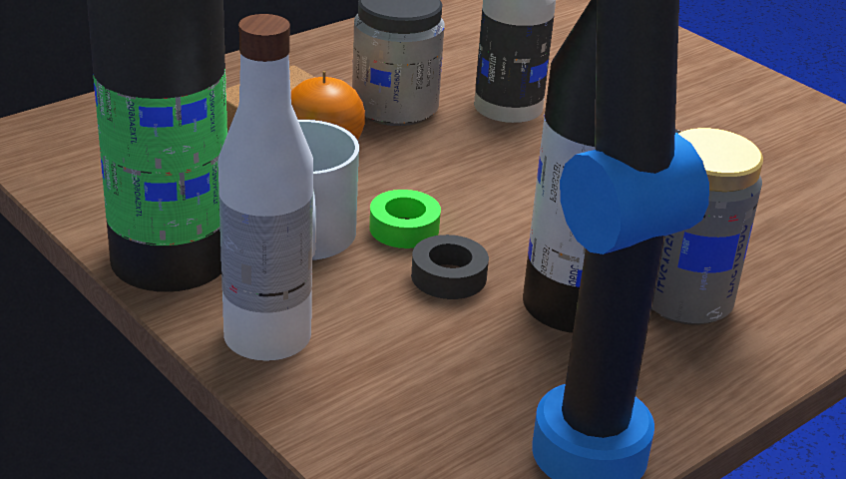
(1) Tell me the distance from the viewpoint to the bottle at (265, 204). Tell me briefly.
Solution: The bottle at (265, 204) sits 82.5 centimetres from the camera.
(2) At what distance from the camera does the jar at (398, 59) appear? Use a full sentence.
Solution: Along the camera's viewing axis, the jar at (398, 59) is 113.3 centimetres out.
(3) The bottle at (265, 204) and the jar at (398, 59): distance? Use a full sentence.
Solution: The Euclidean distance from the bottle at (265, 204) to the jar at (398, 59) measures 34.3 centimetres.
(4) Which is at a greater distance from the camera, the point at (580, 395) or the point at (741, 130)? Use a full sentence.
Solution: For the point at (580, 395) versus the point at (741, 130), the deeper object is the point at (741, 130).
